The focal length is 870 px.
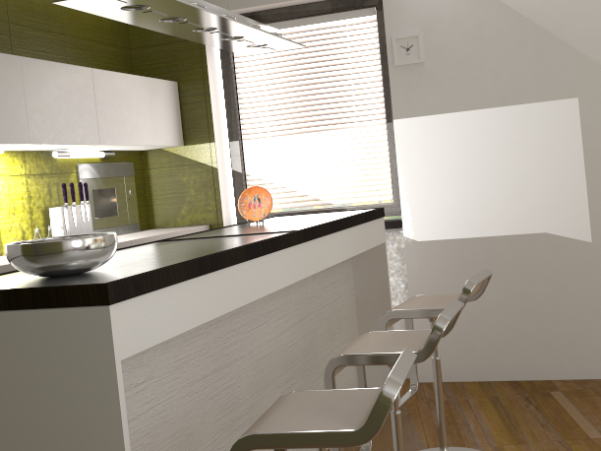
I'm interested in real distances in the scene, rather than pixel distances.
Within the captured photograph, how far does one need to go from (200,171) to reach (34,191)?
1.32 m

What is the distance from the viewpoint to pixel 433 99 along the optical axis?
5268 mm

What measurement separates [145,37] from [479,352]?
3.04 meters

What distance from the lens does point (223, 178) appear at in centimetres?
596

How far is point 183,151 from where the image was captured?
19.5 ft

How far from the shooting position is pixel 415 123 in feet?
17.4

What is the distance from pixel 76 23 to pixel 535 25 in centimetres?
277

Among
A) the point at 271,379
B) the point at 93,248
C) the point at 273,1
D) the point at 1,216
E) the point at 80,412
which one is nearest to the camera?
the point at 80,412

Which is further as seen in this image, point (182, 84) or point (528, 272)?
point (182, 84)

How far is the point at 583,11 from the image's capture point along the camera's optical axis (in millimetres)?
4955

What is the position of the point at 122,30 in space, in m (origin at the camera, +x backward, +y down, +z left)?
(-5.92, -1.32, 1.20)

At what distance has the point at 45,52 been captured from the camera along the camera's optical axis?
16.6ft

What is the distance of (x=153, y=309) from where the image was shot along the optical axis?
2.33 m

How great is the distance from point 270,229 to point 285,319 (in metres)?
0.41

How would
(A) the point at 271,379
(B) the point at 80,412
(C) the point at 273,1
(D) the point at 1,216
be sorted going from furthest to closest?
(C) the point at 273,1 → (D) the point at 1,216 → (A) the point at 271,379 → (B) the point at 80,412

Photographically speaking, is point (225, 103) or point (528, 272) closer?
point (528, 272)

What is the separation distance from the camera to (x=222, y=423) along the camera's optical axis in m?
3.17

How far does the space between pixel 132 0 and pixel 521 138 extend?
2.89 metres

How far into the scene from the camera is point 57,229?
4.86m

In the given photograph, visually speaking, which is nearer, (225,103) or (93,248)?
(93,248)

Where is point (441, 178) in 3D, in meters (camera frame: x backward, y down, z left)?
(-5.29, -0.28, -0.86)

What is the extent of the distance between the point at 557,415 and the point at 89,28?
11.9 feet

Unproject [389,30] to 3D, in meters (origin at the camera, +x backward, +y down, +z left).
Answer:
(-5.32, -1.19, -0.54)
